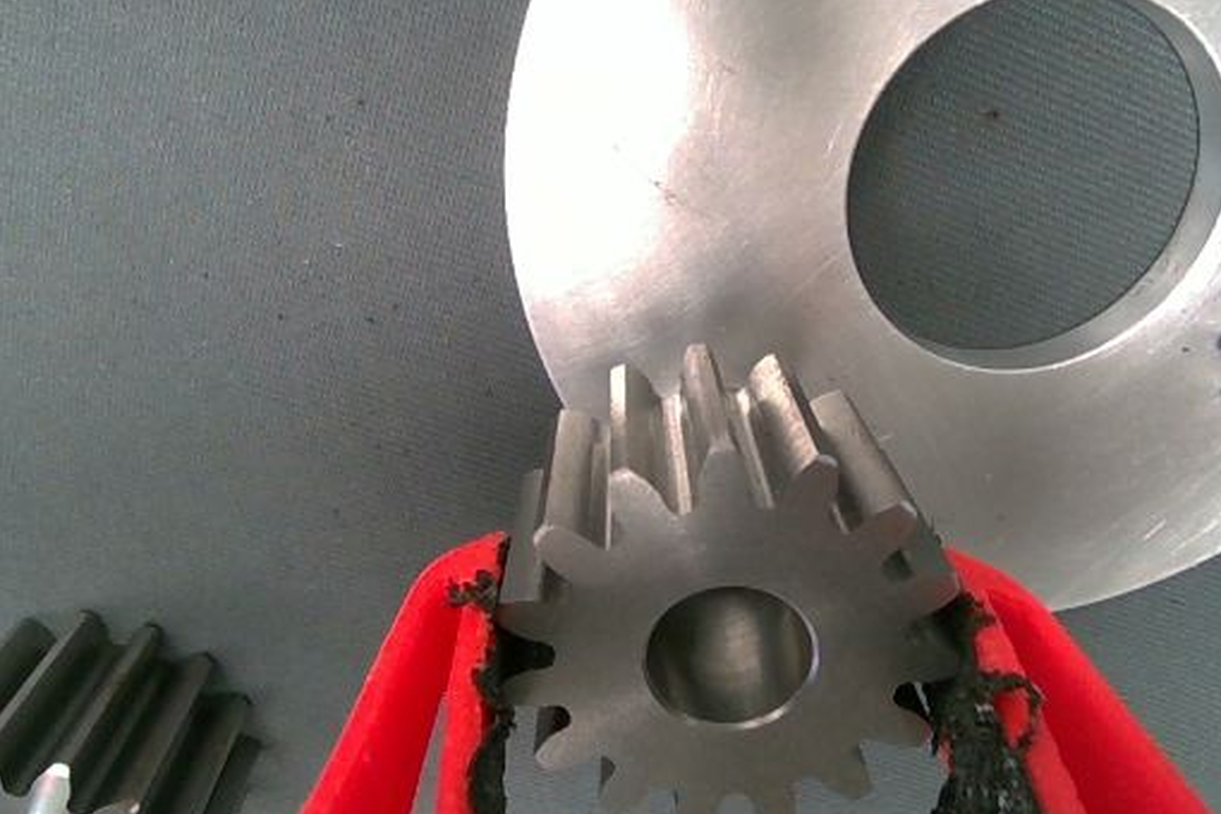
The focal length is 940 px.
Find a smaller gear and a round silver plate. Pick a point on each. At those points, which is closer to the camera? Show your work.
Smaller gear: at (726, 640), depth ~ 9.0 cm
Round silver plate: at (683, 125), depth ~ 11.7 cm
Compare the depths: 9.0 < 11.7
Answer: smaller gear
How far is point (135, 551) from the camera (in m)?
0.146
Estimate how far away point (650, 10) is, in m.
0.112
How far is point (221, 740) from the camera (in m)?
0.149
